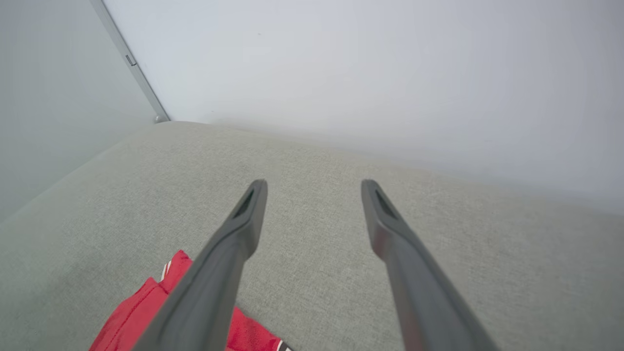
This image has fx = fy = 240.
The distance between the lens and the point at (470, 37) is 365 mm.
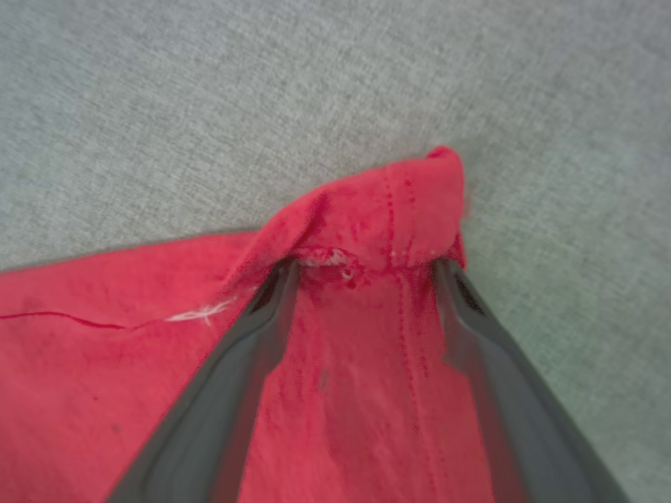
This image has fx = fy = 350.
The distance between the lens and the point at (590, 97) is 87 mm.
